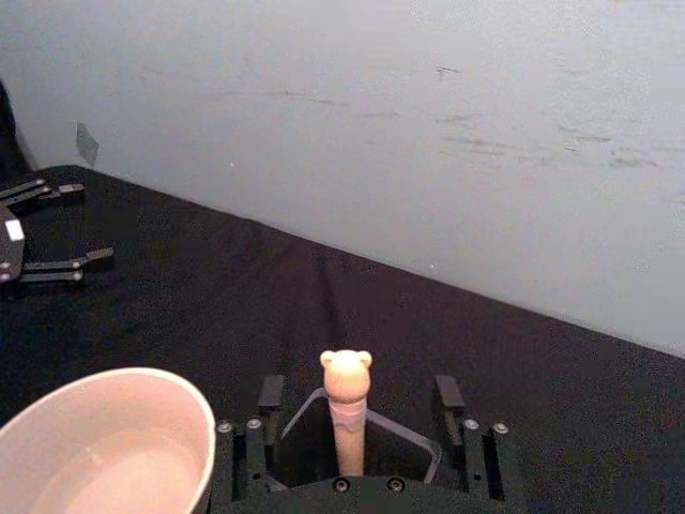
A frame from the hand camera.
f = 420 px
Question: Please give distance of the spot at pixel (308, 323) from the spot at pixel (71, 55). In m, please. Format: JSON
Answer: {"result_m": 0.550}

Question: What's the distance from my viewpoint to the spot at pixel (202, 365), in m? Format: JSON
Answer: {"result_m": 0.371}

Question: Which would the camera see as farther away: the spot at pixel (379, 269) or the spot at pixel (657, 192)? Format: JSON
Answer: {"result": "spot at pixel (379, 269)"}

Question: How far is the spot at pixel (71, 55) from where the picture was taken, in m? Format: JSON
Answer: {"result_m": 0.612}

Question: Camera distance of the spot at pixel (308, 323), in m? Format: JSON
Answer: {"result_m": 0.413}

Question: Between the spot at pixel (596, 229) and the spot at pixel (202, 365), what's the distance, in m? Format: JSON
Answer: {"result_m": 0.367}

